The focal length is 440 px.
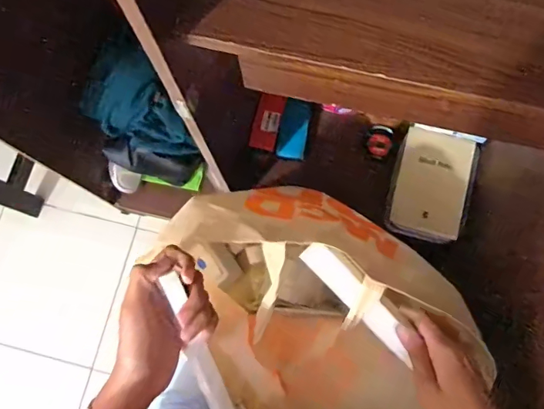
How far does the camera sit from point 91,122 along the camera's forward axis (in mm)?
1026

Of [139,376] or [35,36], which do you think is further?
[35,36]

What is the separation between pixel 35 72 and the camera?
0.900 m

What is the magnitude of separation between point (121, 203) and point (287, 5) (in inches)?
36.88

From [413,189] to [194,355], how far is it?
1.428 feet

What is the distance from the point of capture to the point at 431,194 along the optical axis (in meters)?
0.679

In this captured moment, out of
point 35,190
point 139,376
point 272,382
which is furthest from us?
point 35,190

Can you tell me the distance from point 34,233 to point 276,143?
906 mm

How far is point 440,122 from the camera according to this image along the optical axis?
40.1cm

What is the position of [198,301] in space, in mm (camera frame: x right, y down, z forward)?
(-65, 85, 389)

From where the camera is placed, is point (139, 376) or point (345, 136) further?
point (345, 136)

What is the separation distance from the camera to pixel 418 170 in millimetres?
693

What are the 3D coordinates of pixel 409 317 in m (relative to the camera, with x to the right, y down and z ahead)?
(0.133, 0.109, 0.423)

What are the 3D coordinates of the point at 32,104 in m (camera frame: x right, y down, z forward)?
(-0.496, -0.207, 0.932)

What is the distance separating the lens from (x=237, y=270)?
2.155 feet

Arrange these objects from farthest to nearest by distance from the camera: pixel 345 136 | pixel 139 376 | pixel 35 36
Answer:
pixel 35 36 > pixel 345 136 > pixel 139 376

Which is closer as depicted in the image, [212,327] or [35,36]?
[212,327]

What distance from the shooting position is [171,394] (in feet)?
2.034

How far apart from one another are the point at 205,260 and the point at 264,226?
0.192 m

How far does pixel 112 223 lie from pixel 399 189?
1067mm

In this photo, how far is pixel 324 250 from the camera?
0.439 meters

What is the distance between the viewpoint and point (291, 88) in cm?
43.7

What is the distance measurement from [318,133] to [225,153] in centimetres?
16.7
